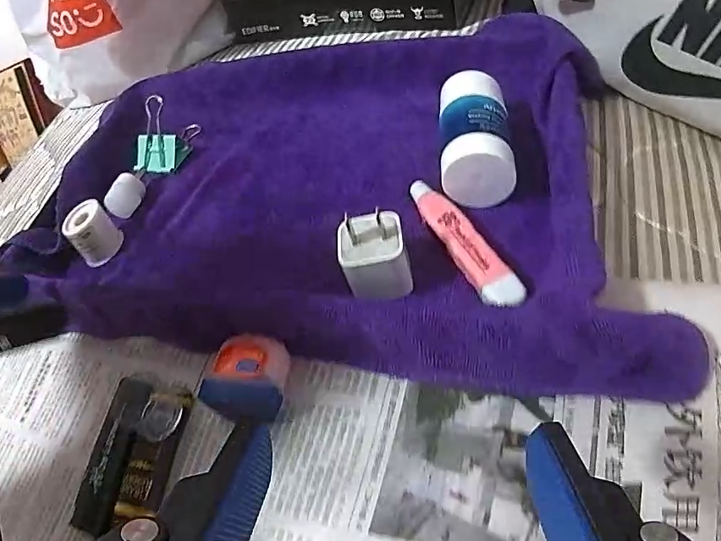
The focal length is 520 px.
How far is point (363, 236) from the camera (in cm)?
21.7
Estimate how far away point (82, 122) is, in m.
0.433
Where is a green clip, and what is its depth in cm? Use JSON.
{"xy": [163, 151], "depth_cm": 32.1}
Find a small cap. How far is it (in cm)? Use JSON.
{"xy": [125, 194], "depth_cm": 29.8}
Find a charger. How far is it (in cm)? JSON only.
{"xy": [375, 257], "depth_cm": 21.0}
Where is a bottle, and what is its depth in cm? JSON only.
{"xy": [476, 137], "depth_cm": 23.1}
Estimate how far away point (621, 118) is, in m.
0.284
